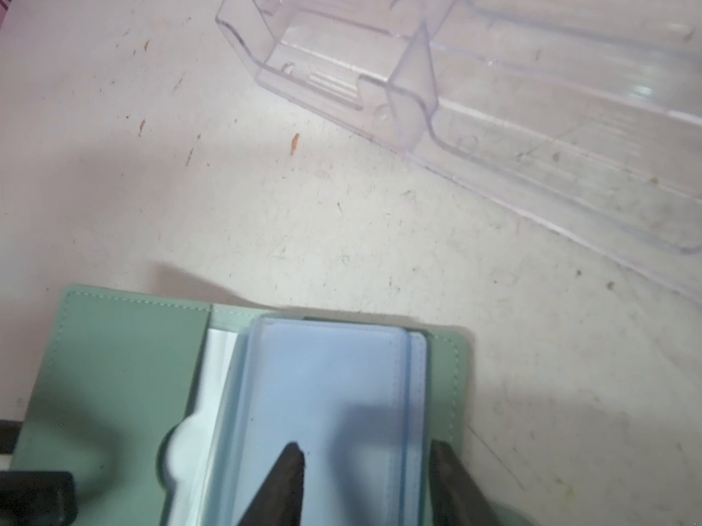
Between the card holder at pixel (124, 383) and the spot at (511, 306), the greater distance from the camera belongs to the card holder at pixel (124, 383).
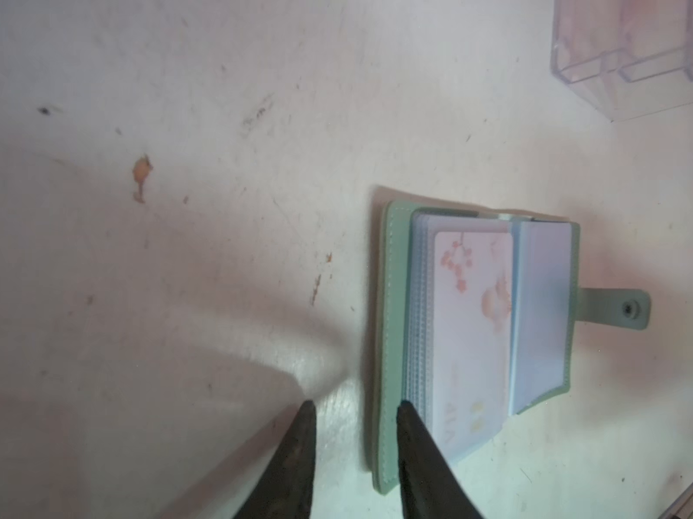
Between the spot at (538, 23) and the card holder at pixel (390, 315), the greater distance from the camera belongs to the spot at (538, 23).
